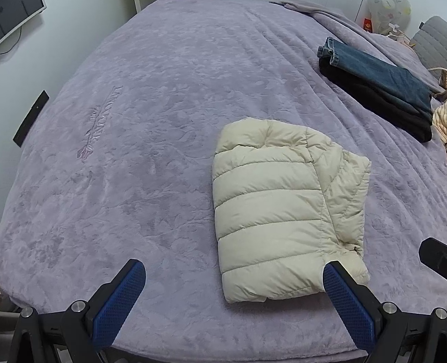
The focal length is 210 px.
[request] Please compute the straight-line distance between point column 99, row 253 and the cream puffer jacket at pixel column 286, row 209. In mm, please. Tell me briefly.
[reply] 314 millimeters
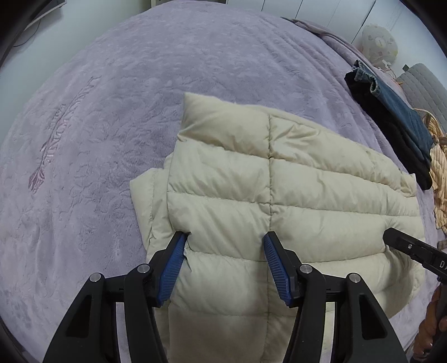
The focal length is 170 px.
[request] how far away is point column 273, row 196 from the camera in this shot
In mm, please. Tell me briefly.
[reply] Looks like 124 millimeters.
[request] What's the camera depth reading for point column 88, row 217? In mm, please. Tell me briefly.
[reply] Roughly 138 millimeters from the viewpoint.
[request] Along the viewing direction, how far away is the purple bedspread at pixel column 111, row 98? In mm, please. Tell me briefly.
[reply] About 193 millimeters from the camera.
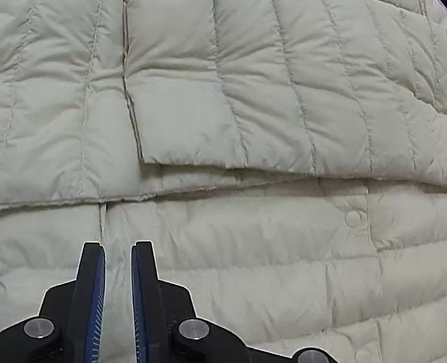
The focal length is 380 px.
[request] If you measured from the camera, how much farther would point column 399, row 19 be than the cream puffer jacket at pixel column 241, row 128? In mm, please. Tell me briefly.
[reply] 62 millimeters, approximately.
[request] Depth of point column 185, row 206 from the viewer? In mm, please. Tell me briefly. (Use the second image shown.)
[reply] Close to 115 millimeters.
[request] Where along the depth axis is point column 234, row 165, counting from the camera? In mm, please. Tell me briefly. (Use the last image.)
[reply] Looks like 197 millimeters.
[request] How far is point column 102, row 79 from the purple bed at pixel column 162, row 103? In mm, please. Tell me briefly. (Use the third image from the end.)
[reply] approx 289 millimeters
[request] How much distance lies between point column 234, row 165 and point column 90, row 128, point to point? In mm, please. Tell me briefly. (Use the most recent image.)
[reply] Roughly 74 millimeters.
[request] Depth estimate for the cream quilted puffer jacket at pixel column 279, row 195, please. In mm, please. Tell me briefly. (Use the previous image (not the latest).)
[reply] 124 millimeters from the camera.
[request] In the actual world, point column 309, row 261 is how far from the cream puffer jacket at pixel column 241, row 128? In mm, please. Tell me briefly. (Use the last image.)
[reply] Roughly 81 millimeters.
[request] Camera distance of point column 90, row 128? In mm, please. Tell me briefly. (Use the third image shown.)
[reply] About 177 millimeters.
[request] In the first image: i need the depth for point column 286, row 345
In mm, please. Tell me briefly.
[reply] 234 millimeters from the camera.
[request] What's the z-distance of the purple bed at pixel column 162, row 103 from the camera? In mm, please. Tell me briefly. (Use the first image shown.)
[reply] 478 millimeters from the camera.
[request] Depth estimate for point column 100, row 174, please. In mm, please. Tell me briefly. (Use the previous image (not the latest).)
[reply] Estimated at 155 millimeters.
